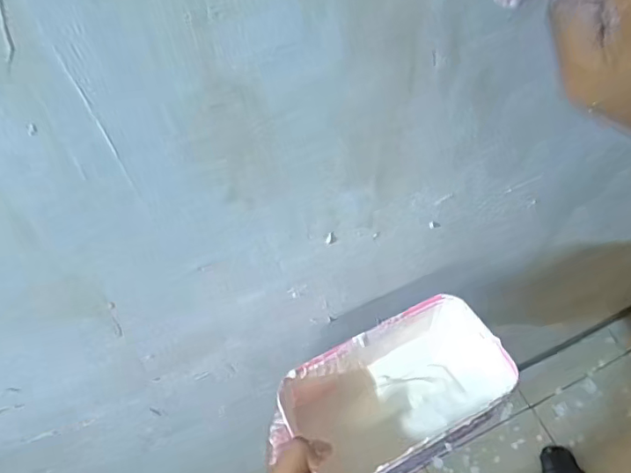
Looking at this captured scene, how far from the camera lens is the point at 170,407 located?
538mm

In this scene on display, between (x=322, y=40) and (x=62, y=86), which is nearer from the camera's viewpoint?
(x=62, y=86)

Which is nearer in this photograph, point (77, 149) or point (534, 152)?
point (77, 149)

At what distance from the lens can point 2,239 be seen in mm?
290

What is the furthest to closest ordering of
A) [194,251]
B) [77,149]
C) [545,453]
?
[545,453] > [194,251] > [77,149]

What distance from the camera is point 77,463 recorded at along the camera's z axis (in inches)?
22.06

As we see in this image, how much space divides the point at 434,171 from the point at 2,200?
0.28 m

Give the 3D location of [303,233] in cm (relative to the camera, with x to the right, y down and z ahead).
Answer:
(-0.9, -0.2, 40.2)

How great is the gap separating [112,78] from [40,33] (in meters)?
0.03

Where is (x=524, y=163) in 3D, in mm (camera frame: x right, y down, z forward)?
(185, -65, 461)

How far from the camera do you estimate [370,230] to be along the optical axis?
1.452 feet

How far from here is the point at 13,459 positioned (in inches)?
19.27

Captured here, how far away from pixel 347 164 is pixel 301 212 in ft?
0.16

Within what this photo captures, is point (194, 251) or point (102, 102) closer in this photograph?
point (102, 102)

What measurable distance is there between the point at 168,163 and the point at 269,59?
0.259 feet

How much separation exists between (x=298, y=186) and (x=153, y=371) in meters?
0.23

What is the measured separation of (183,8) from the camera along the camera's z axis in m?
0.23

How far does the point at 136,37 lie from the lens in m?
0.23

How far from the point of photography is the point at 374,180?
0.39 meters

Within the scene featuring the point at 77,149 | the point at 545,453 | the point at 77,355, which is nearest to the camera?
the point at 77,149

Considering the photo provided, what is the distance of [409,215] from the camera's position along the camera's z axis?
17.93 inches

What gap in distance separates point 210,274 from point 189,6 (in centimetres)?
20.9

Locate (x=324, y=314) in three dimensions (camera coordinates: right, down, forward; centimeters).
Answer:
(0.9, 7.7, 53.0)
